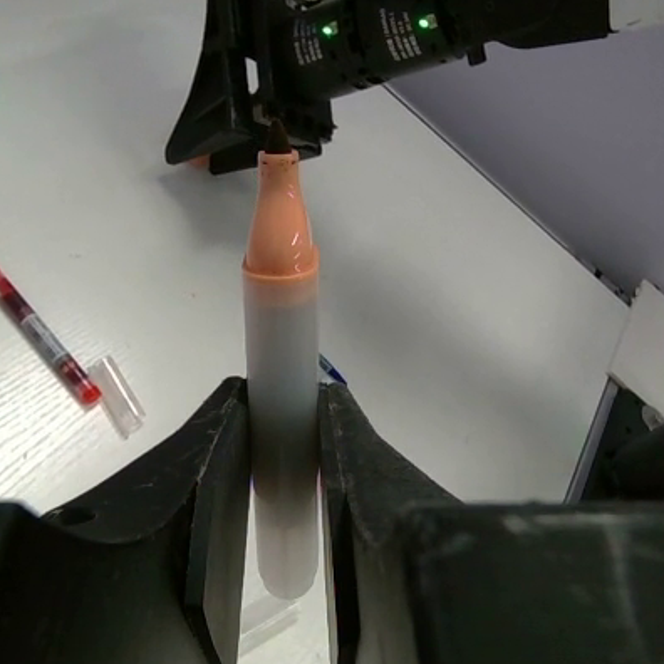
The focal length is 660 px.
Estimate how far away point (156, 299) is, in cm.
40.6
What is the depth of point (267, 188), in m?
0.12
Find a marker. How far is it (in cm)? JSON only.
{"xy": [282, 254], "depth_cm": 11.7}
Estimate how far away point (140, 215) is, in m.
0.44
